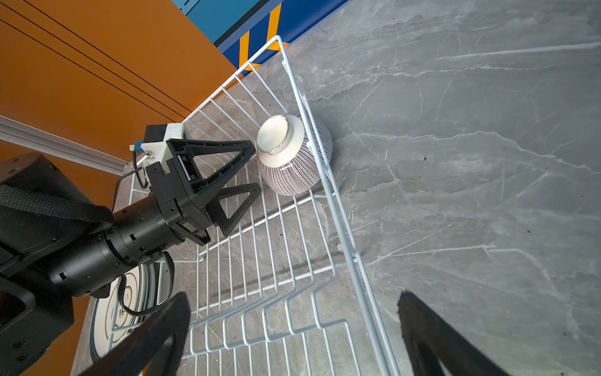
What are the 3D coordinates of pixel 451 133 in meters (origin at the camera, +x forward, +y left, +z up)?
(0.228, -0.172, 0.050)

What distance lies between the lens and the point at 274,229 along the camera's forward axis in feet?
1.032

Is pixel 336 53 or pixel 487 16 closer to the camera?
pixel 487 16

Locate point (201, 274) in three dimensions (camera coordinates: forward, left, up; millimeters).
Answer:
(372, 162, -152)

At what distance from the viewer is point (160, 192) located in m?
0.190

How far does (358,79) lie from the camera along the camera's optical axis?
0.316m

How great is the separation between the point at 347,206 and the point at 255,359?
0.218 m

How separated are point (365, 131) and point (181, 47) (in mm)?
441

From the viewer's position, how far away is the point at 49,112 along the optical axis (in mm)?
571

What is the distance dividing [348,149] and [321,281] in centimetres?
16.3

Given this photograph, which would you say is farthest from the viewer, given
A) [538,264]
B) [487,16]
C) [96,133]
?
[96,133]

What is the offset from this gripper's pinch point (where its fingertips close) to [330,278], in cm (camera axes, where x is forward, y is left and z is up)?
(15.6, -4.5, -5.6)

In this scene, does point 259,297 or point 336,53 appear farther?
point 336,53

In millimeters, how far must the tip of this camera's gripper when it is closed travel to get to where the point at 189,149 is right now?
165

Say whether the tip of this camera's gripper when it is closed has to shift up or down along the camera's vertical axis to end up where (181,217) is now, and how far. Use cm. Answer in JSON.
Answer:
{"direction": "up", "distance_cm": 2.1}

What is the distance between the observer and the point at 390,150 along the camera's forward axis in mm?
258

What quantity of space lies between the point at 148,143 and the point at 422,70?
34.5 cm

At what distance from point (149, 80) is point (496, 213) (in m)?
0.686

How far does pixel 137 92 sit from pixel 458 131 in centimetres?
68.7

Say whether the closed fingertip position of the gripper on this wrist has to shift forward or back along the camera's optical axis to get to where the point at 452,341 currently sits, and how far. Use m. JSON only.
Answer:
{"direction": "back", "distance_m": 0.030}

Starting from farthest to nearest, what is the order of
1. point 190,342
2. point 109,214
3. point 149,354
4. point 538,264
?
1. point 190,342
2. point 109,214
3. point 538,264
4. point 149,354

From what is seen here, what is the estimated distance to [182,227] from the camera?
203mm

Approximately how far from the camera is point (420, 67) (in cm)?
27.0

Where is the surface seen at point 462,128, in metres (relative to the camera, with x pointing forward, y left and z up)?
(0.224, -0.180, 0.054)

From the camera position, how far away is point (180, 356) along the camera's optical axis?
0.288ft

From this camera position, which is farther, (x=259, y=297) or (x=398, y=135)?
(x=259, y=297)

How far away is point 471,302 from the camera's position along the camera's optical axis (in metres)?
0.181
